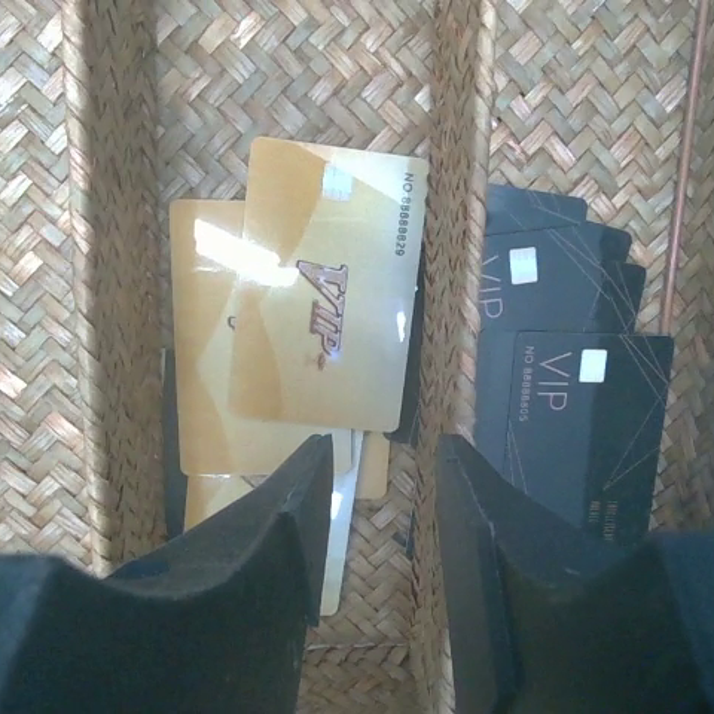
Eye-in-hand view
The estimated width of the thin card at 336,200 is 5.4 centimeters.
Taking depth into account, the wicker tray at 46,115 and the black-grey card at 586,378 are 18.2 centimeters apart.
From one end to the other, the thin card at 336,200 is roughly 8.5 centimeters.
The wicker tray at 46,115 lies at roughly 18.2 centimeters from the camera.
